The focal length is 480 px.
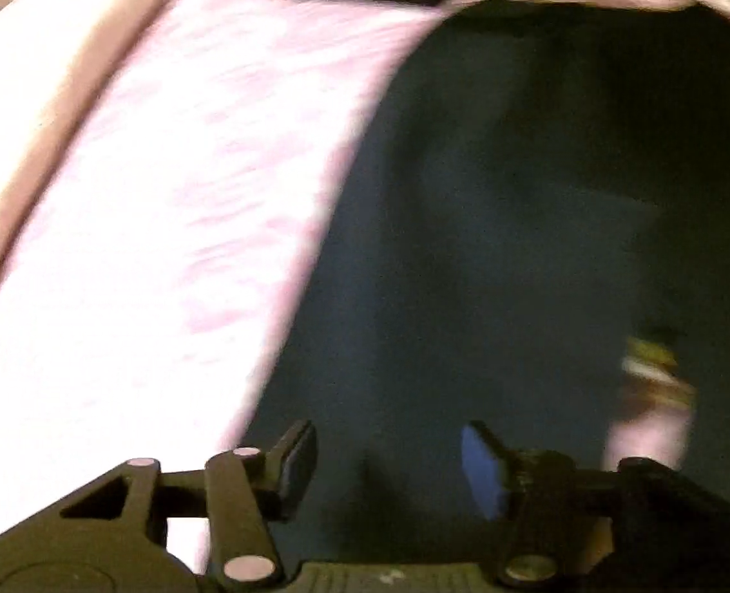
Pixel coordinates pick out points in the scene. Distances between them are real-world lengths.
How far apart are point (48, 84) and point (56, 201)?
0.19 metres

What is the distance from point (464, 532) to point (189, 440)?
5.93 inches

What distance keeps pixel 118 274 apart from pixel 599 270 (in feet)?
1.00

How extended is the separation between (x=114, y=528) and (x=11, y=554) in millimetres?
20

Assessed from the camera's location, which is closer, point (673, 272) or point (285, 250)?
point (673, 272)

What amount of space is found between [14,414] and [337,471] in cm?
27.2

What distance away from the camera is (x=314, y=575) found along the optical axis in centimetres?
6.2

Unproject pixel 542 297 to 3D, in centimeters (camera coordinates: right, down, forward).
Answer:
(8.3, 0.0, 21.6)

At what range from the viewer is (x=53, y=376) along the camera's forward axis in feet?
0.96

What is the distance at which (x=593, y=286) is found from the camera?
0.691 ft

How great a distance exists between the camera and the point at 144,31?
535 mm

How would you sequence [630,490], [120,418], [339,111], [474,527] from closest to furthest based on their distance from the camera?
[630,490], [474,527], [120,418], [339,111]

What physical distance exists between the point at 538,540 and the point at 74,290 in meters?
0.36

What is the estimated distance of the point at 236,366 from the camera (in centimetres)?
25.1

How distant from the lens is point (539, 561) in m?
0.06

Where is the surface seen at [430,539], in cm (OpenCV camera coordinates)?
(2.7, 10.5, 18.8)

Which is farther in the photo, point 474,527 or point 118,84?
point 118,84

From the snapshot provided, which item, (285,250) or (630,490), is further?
(285,250)

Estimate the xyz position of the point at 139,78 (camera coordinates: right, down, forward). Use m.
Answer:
(-0.248, -0.239, 0.446)

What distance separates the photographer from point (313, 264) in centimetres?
26.5

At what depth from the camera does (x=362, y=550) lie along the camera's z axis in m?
0.19

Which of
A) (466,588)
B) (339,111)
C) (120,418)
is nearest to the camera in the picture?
(466,588)

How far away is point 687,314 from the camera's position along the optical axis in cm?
19.3
